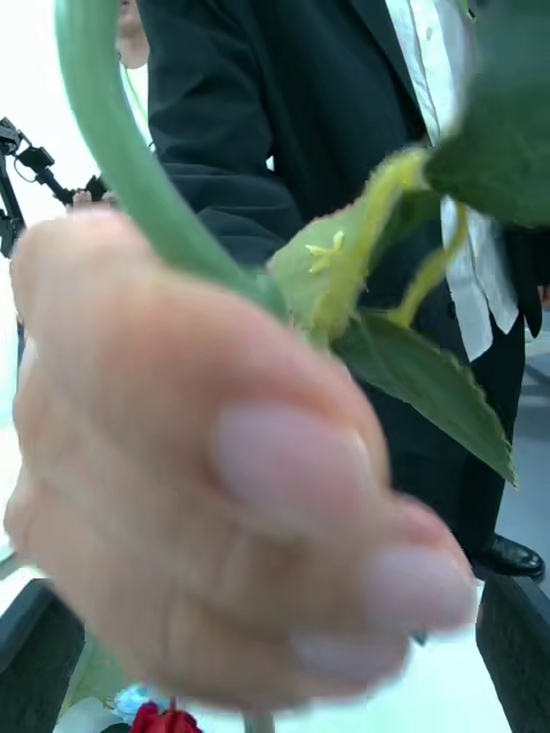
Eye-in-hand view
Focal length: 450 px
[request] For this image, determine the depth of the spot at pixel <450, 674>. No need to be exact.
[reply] The range from the camera to the spot at pixel <450, 674> is 39 cm.
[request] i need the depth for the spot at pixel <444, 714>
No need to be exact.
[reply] The spot at pixel <444, 714> lies at roughly 36 cm from the camera.
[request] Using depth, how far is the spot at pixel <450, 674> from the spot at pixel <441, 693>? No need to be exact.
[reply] A straight line from the spot at pixel <450, 674> to the spot at pixel <441, 693> would be 2 cm long.
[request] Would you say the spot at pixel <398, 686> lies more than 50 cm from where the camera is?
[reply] no
